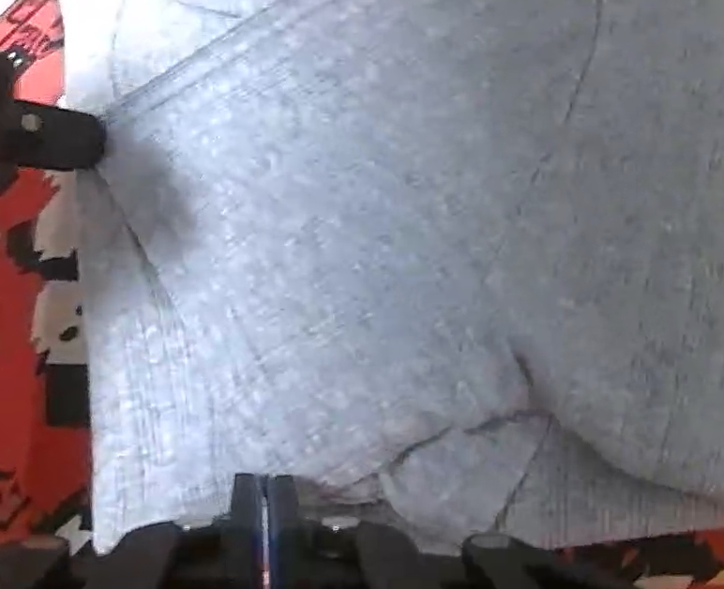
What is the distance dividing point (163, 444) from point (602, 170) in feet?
0.470

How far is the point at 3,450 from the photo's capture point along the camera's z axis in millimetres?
226

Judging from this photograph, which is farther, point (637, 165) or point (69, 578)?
point (637, 165)

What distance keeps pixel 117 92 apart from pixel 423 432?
6.30 inches

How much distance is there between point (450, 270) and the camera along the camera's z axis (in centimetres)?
18.4

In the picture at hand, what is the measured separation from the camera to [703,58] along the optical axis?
175 millimetres

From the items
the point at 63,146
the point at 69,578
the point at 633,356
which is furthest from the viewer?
the point at 63,146

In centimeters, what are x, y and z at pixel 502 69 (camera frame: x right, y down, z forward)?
(4.1, -6.4, 19.2)

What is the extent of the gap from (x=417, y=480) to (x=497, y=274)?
0.184 feet

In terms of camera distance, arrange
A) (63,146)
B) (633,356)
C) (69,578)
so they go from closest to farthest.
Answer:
(69,578) < (633,356) < (63,146)

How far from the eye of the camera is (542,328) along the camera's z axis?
172 millimetres

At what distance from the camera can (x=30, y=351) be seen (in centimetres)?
23.5

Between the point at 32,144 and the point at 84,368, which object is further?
the point at 84,368

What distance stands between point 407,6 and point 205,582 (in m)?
0.178

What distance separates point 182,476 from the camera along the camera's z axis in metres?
0.188

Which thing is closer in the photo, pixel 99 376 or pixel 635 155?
pixel 635 155

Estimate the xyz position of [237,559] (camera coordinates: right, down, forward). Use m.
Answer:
(-0.017, 0.037, 0.094)

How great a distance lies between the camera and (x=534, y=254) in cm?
17.8

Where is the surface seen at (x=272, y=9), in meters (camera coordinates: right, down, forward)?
(-0.028, -0.096, 0.223)

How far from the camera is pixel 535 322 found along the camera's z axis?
0.173 metres

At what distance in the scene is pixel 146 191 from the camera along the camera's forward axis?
219 mm

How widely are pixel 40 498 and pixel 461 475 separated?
0.472 ft

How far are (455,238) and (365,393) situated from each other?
0.154 ft
